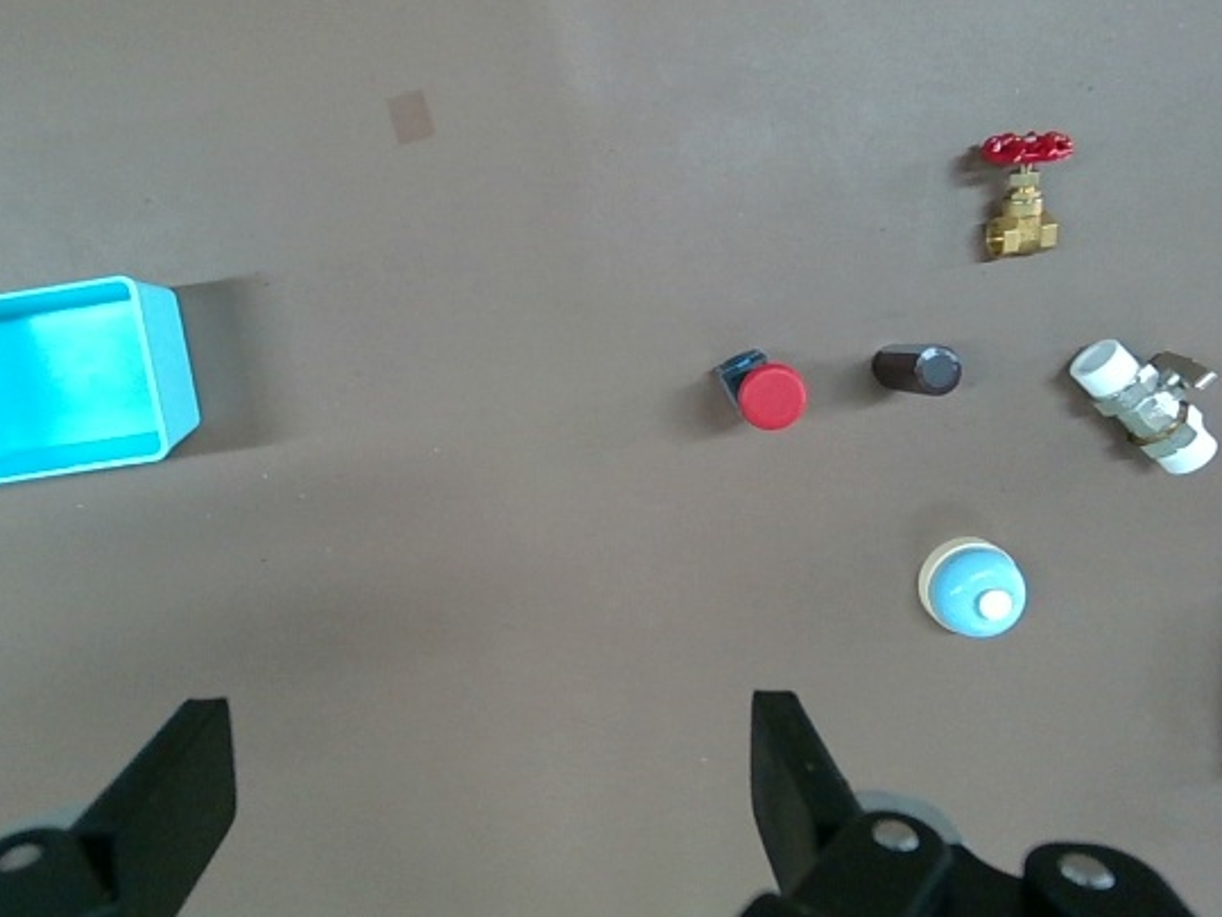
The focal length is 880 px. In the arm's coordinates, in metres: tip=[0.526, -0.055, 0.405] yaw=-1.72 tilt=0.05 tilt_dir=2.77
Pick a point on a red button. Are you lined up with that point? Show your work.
Red button: pixel (775, 390)
Where the gripper would land: (543, 394)
Error right in the picture ≈ 0.133 m
Error up in the picture ≈ 0.010 m
Picture right, in the arm's axes = (cos(yaw), sin(yaw)) = (cos(-1.72), sin(-1.72)) = (-0.149, -0.989)
Picture up, in the arm's axes = (-sin(yaw), cos(yaw)) = (0.989, -0.149)
Move = error right × picture right + error up × picture up = 0.133 × (-0.149, -0.989) + 0.010 × (0.989, -0.149) = (-0.010, -0.133) m
Target = tip + move = (0.526, -0.055) + (-0.010, -0.133) = (0.516, -0.188) m
Distance to move = √((-0.010)² + (-0.133)²) = 0.133 m
Lined up (within 0.02 m)? 0.133 ≥ 0.02, so no
